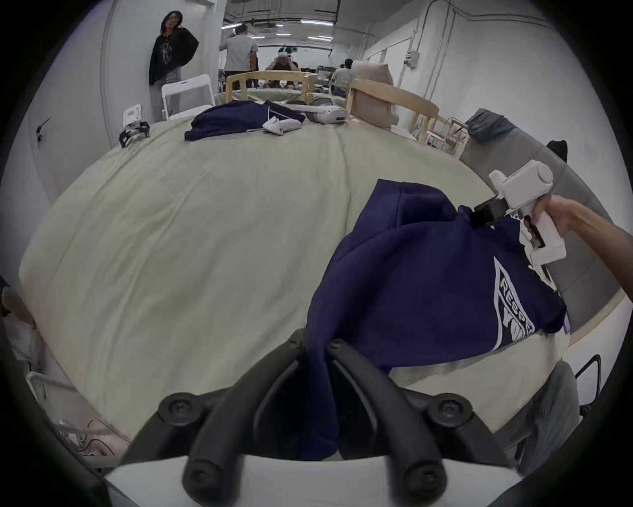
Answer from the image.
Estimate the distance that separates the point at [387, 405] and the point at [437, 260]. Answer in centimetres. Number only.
18.0
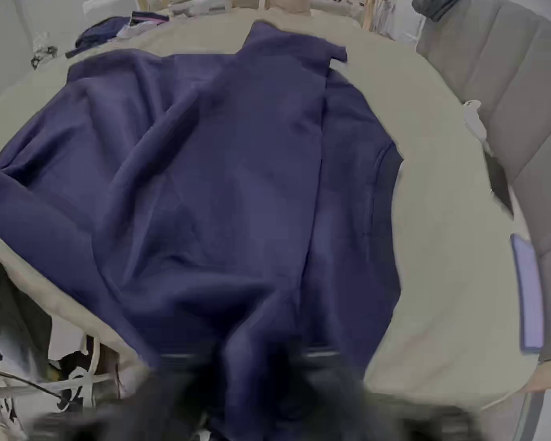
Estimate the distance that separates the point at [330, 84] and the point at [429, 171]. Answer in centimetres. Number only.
16.6
